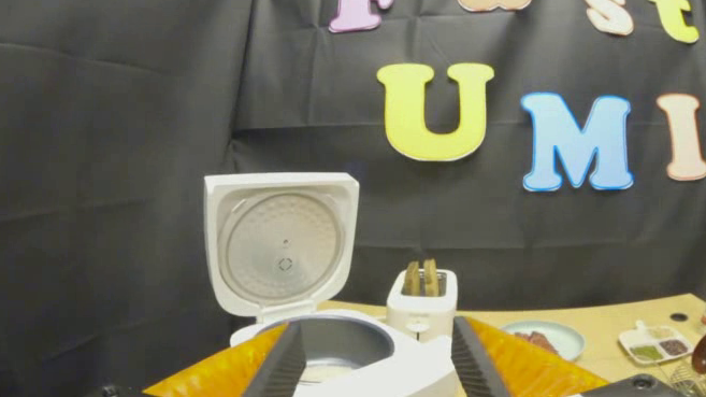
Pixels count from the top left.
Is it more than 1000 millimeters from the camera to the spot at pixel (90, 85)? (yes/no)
No

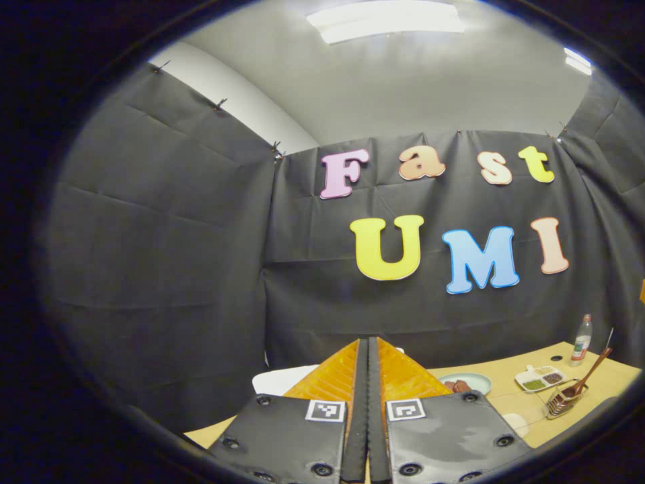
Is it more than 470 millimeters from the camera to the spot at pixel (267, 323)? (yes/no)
Yes

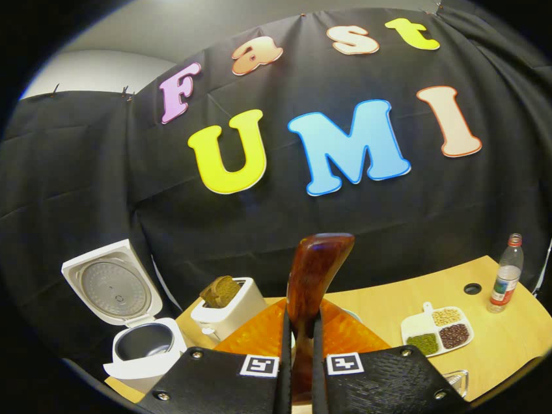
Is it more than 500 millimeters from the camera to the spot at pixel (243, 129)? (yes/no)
Yes

